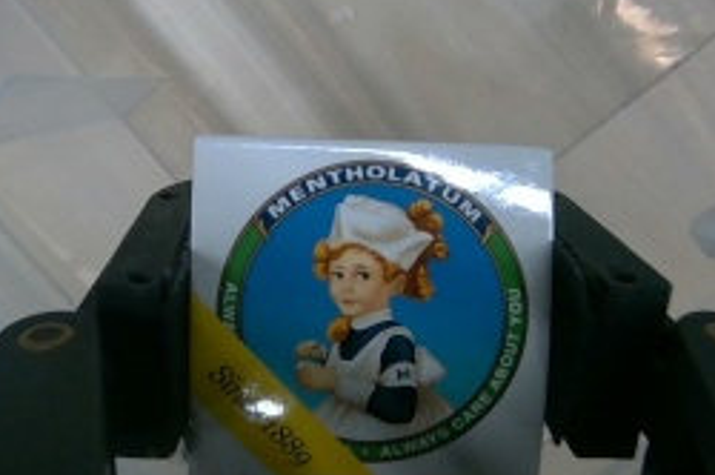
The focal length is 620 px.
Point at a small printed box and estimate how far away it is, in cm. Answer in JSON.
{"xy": [373, 241], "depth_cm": 8.2}
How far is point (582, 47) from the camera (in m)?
0.178
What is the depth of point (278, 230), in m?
0.082
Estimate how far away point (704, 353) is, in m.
0.065
